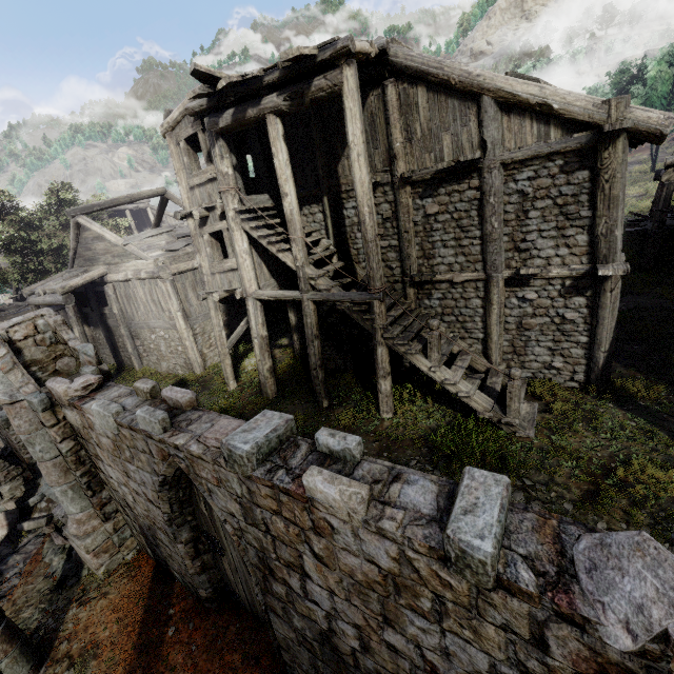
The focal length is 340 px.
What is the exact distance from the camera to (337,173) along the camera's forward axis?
10.6 meters

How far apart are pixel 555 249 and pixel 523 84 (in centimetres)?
379

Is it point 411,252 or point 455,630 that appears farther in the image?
point 411,252

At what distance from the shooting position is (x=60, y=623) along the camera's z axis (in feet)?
22.6

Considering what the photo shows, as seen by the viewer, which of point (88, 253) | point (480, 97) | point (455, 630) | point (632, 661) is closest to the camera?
point (632, 661)

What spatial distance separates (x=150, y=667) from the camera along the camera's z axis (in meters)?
5.79

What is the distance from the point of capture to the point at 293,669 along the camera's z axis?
509 centimetres

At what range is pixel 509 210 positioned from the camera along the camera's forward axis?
8633mm

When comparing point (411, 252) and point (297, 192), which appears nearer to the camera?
point (411, 252)

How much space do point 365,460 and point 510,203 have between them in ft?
26.2

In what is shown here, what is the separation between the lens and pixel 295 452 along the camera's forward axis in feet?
12.8

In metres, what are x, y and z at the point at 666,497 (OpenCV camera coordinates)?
(6.11, 2.98, 6.25)

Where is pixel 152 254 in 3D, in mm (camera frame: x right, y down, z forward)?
(-8291, -3708, 15117)

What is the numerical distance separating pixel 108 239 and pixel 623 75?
191 feet

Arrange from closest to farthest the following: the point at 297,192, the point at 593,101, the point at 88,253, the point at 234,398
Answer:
the point at 593,101 → the point at 297,192 → the point at 234,398 → the point at 88,253

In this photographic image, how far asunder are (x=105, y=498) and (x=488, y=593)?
8.04m

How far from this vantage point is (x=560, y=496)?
266 inches

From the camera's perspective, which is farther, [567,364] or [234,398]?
[234,398]

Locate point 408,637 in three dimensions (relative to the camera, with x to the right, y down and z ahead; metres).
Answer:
(0.69, 2.91, 3.26)

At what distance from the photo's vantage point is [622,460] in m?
7.08

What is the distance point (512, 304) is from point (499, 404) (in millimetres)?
2839

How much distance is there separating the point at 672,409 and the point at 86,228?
22599 mm

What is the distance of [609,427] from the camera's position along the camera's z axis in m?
7.93
